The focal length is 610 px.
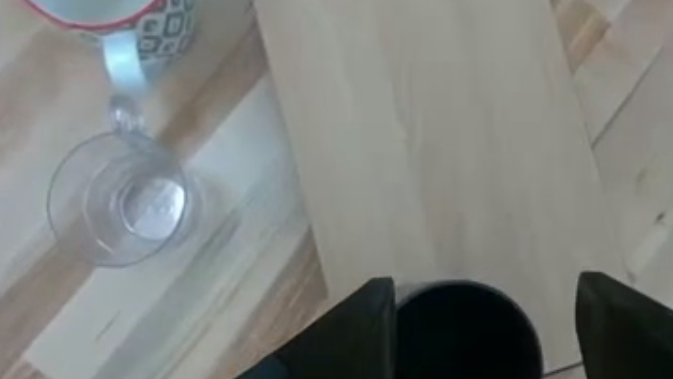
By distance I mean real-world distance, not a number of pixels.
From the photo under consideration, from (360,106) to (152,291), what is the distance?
0.610ft

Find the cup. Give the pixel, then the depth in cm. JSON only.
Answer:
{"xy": [462, 368], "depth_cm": 27.3}

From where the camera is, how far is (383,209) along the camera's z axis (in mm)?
388

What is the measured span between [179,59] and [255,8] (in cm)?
7.4

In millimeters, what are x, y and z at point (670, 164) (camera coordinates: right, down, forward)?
(260, -20, 441)

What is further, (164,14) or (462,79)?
(462,79)

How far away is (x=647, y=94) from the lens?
44.6 centimetres

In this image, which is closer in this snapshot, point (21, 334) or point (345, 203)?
point (345, 203)

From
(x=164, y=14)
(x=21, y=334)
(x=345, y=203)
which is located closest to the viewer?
(x=164, y=14)

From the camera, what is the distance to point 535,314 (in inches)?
15.13

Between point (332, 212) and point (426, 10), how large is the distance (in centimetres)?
14.9

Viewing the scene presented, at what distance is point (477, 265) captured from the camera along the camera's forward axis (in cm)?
38.7

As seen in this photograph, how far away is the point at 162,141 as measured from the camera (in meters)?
0.434

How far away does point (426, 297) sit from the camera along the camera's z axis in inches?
10.23

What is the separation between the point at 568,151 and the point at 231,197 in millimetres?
233

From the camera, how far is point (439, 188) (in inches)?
15.39

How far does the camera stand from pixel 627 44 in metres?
0.449

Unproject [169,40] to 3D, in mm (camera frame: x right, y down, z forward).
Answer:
(-101, -92, 394)
